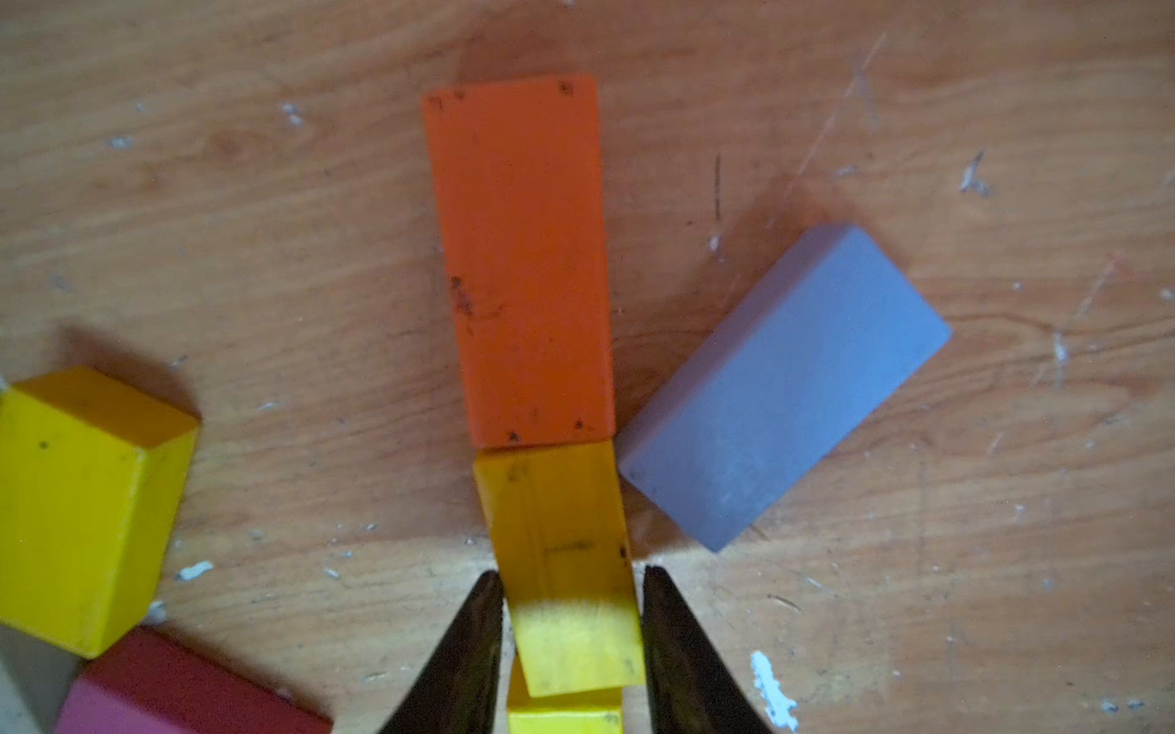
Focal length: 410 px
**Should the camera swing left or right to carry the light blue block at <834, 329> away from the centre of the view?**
left

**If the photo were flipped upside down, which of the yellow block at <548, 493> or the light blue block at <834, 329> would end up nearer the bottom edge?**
the light blue block

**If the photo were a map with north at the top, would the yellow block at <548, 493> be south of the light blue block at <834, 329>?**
yes

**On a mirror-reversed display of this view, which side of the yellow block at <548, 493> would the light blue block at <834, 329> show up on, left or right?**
left

